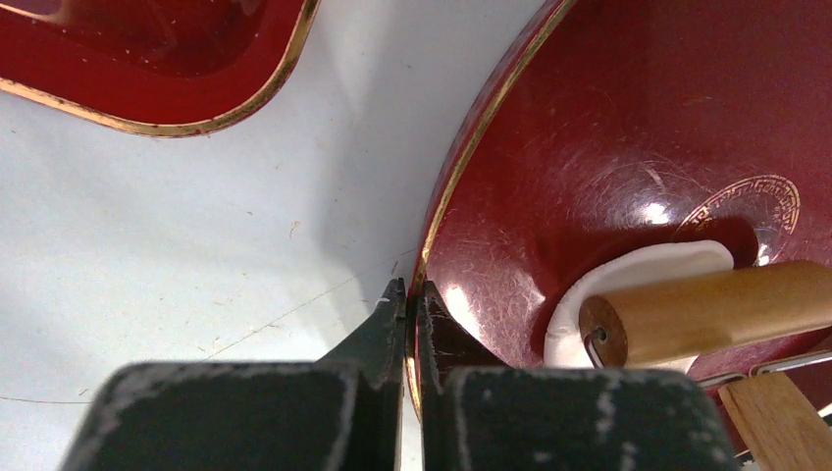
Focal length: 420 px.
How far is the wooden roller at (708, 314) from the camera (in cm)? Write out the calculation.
True size ≈ 2.7 cm
Opposite edges: (701, 276), (715, 350)
Apparent size = √((715 - 701)² + (350 - 276)²) = 75 px
Depth = focal length · true size / apparent size = 420 · 2.7 / 75 = 15.1 cm
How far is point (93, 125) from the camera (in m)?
0.103
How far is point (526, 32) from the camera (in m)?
0.116
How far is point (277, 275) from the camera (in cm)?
13.9
